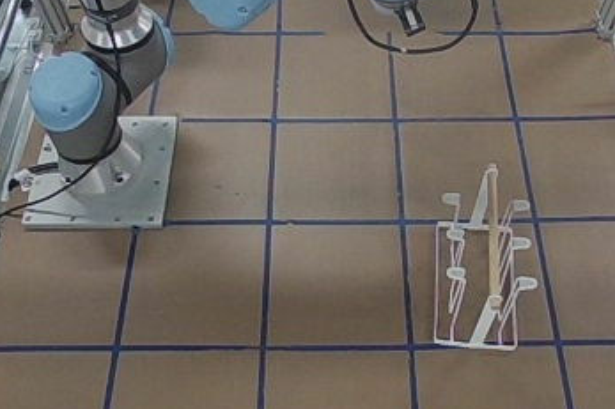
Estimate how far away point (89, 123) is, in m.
1.048
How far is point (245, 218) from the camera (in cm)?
118.6
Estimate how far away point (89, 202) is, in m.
1.186
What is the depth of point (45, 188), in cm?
120.2
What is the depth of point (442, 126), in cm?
128.7
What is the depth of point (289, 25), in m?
1.436
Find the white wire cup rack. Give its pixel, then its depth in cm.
(474, 301), 108.5 cm
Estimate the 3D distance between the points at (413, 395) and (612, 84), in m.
0.793
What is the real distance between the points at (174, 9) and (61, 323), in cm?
76.3
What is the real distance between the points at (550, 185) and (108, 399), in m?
0.859
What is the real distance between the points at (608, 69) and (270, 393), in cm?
96.1
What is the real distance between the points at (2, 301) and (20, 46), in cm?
179.7
